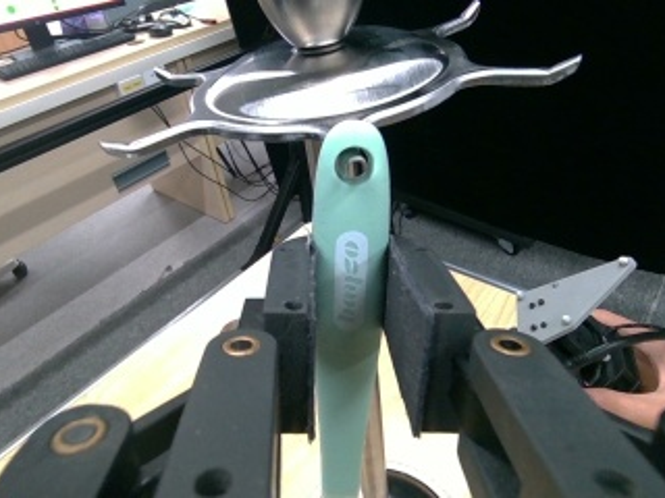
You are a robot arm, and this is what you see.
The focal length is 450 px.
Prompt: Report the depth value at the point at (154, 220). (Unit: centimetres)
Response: 196.4

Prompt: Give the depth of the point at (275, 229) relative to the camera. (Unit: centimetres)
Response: 158.2

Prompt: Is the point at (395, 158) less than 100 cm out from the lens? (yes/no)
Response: no

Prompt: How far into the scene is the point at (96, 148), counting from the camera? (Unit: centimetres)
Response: 137.5

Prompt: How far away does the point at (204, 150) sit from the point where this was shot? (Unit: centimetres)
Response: 170.6

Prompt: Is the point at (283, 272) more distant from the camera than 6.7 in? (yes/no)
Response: no

